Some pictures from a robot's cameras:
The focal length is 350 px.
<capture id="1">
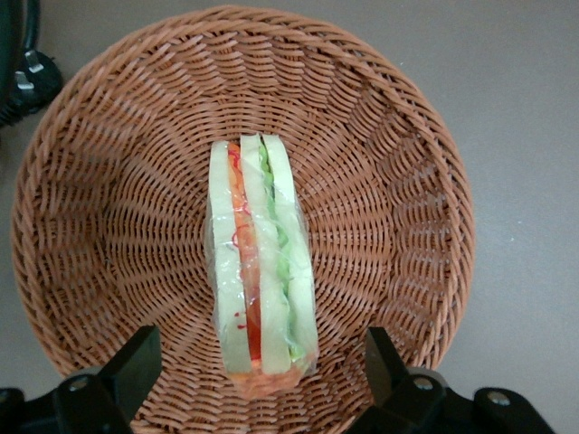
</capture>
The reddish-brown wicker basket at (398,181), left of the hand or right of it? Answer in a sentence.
To reach the reddish-brown wicker basket at (398,181), the hand has to go right.
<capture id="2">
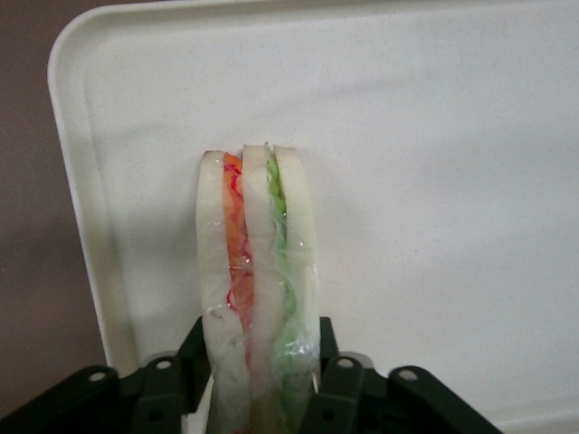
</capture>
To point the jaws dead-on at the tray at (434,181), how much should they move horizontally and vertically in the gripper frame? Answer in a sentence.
In its own frame, the gripper should go toward the tray at (434,181) by 9.2 centimetres right and 6.9 centimetres up.
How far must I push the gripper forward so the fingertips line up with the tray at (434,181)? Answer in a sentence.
The gripper's remaining advance to be level with the tray at (434,181) is 4.3 centimetres.
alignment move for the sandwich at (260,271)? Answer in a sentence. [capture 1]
To aim the arm at the sandwich at (260,271), jog it 0.3 centimetres left and 2.7 centimetres up.
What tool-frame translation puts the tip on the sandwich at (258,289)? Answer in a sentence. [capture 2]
In the tool frame, the sandwich at (258,289) is offset from the fingertips by 0.0 centimetres left, 3.4 centimetres up and 3.4 centimetres back.
